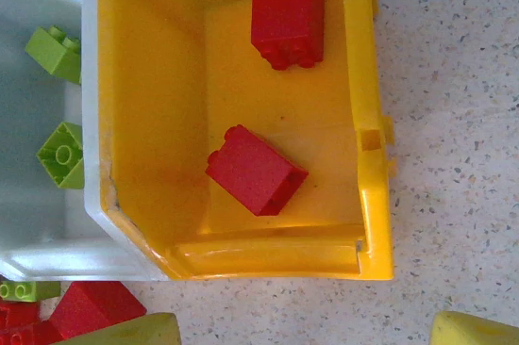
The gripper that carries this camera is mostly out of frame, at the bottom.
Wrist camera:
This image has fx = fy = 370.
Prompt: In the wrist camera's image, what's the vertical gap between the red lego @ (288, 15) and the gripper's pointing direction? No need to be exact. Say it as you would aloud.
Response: Up: seventy-one millimetres.

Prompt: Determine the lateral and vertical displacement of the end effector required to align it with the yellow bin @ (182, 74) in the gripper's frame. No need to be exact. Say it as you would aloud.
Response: Left: sixty-eight millimetres, then up: forty millimetres.

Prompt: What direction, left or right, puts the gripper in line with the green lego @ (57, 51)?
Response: Left.

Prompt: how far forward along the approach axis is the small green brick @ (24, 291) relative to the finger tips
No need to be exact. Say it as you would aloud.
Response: One hundred twenty-three millimetres.

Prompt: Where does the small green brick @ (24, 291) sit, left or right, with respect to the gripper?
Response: Left.

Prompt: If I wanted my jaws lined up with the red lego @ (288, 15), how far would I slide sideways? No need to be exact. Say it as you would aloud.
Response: Left: seven millimetres.

